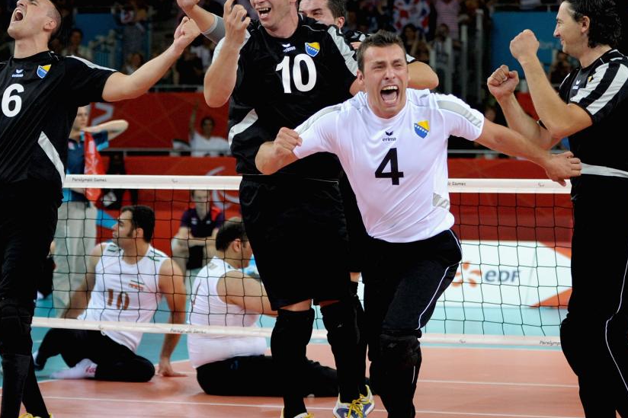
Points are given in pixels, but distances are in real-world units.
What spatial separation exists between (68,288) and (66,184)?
2.83 meters

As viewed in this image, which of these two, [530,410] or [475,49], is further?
[475,49]

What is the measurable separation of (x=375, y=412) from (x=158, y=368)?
240cm

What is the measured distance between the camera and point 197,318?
8.40 m

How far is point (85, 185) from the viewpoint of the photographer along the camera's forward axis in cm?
833

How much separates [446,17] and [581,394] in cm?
1357

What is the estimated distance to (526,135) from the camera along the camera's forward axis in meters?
5.20

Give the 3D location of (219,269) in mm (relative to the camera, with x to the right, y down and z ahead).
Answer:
(-705, 448, 8183)

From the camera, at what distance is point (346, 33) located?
19.4 ft

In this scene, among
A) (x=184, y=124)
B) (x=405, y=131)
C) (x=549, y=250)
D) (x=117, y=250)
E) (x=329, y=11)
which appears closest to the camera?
(x=405, y=131)

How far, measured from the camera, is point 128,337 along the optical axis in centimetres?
857

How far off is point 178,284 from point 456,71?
9385 millimetres

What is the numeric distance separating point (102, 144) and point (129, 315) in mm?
4132

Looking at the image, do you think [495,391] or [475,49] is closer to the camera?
[495,391]

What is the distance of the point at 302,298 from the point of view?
555 cm

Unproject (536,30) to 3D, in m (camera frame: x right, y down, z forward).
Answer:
(3.60, -2.90, 17.63)

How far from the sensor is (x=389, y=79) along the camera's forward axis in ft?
16.8

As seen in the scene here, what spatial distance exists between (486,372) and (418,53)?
938 cm

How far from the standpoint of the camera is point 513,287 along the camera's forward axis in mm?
13097

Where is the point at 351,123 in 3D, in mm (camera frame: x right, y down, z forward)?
(179, -405, 5205)

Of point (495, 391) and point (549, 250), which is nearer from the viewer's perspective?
point (495, 391)

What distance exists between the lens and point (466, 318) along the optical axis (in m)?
12.5

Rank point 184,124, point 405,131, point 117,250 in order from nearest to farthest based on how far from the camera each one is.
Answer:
point 405,131
point 117,250
point 184,124
